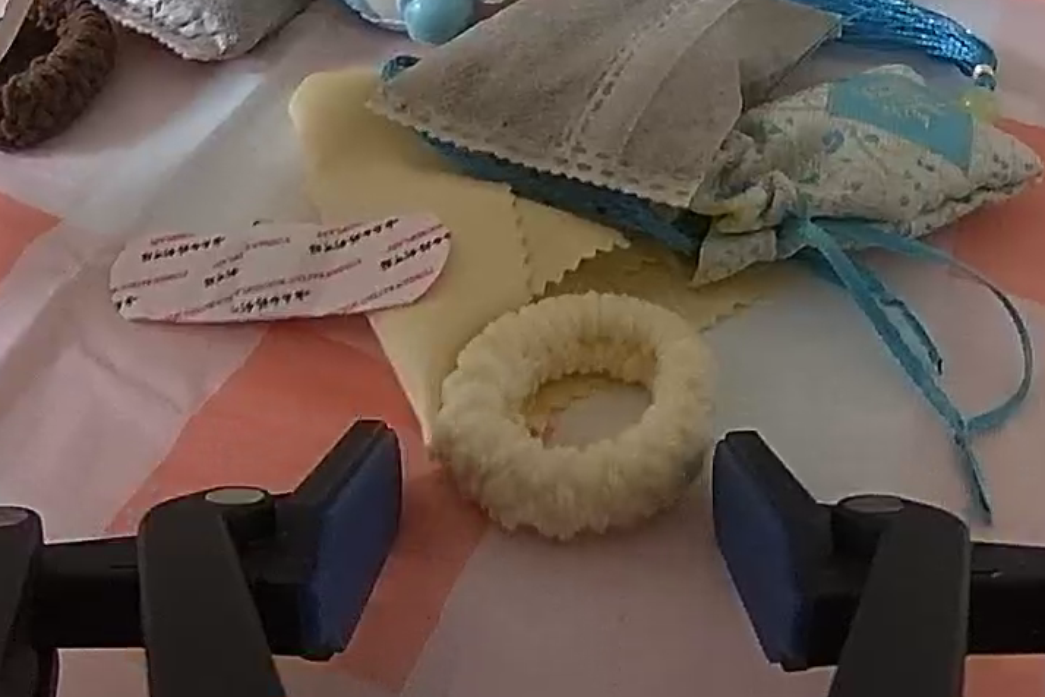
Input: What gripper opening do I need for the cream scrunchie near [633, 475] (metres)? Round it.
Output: Around 0.04 m
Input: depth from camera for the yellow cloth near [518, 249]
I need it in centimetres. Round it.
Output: Around 19 cm
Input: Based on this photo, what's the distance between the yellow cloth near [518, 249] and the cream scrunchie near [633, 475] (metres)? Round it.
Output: Around 0.05 m
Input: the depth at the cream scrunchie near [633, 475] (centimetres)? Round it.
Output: Around 16 cm
